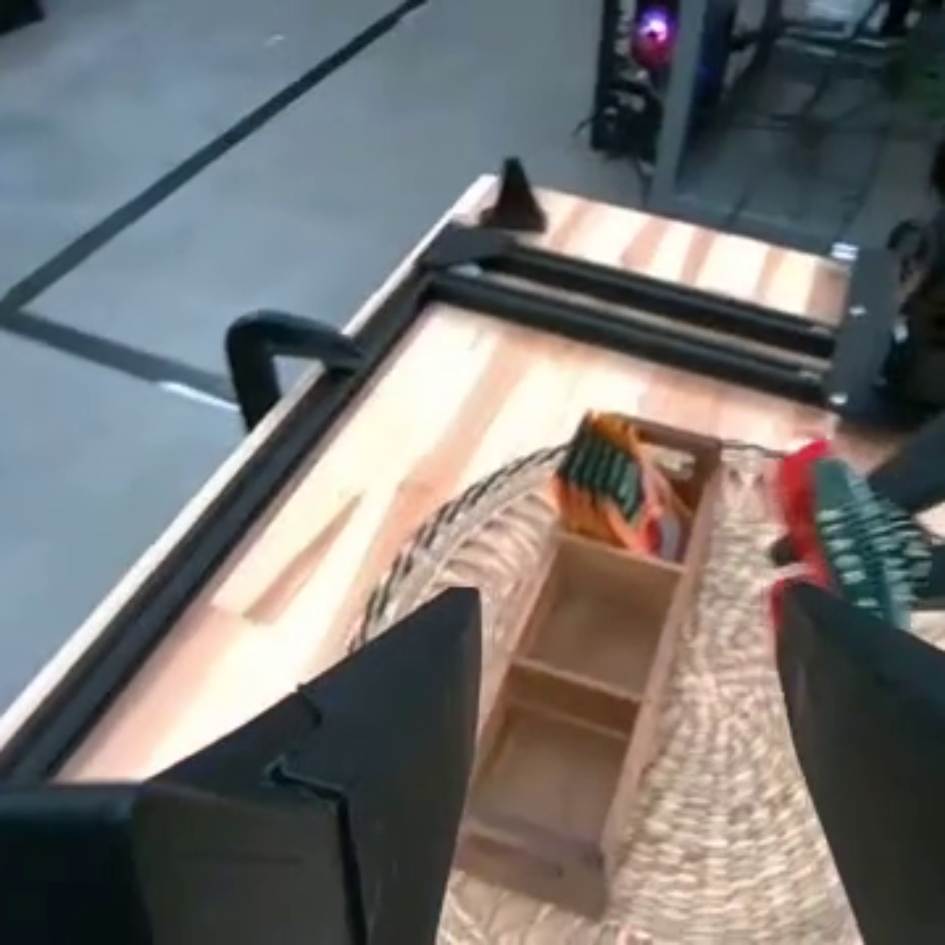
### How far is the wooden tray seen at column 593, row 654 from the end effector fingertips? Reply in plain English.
The distance separating the wooden tray seen at column 593, row 654 from the fingertips is 346 millimetres.

